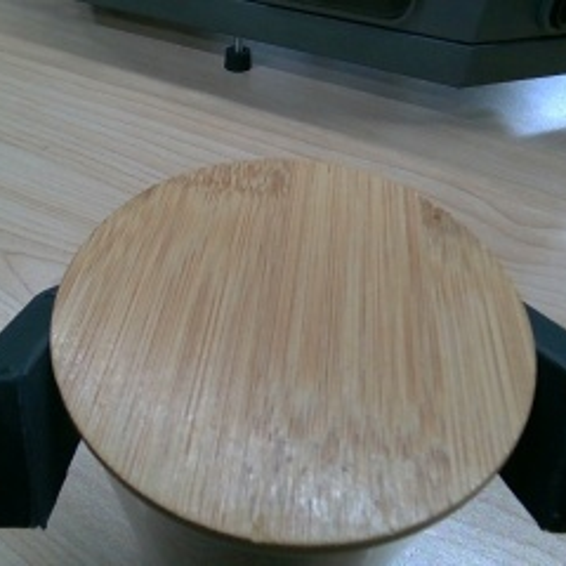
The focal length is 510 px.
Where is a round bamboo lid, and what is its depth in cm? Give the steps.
Pixel: (291, 340)
Edge pixels: (53, 353), (534, 353)
Size in the image = 534 − 53 = 481 px
Real size ≈ 6.5 cm
Depth = focal length × real size / size in the image = 510 × 6.5 / 481 = 6.9 cm
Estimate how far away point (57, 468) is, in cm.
7.9
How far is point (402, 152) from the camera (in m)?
0.249
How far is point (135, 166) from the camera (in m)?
0.242
